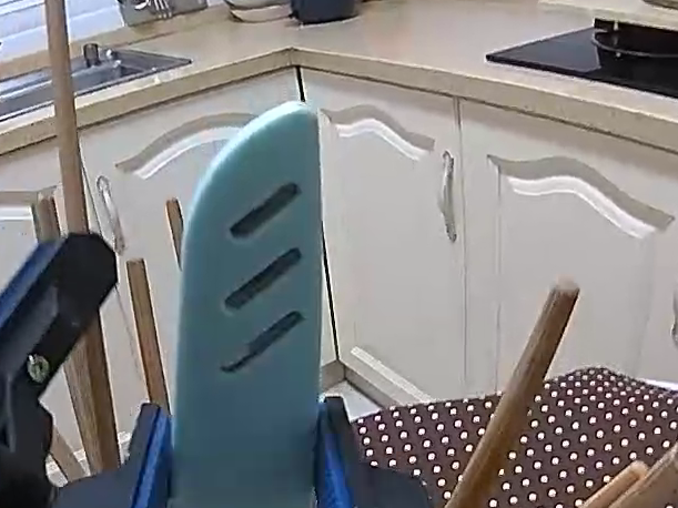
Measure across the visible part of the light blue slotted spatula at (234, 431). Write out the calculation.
True size ≈ 2.2 cm
Endpoints: (171, 428), (314, 435)
Size in pixels = √((314 − 171)² + (435 − 428)²) = 143 px
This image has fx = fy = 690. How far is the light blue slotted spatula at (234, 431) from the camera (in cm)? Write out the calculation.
Depth = focal length × true size ÷ size in pixels = 690 × 2.2 ÷ 143 = 10.6 cm
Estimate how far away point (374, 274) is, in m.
1.242
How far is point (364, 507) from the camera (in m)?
0.085
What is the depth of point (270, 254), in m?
0.095
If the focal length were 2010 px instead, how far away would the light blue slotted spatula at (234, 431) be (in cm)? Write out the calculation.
Depth = focal length × true size ÷ size in pixels = 2010 × 2.2 ÷ 143 = 30.9 cm
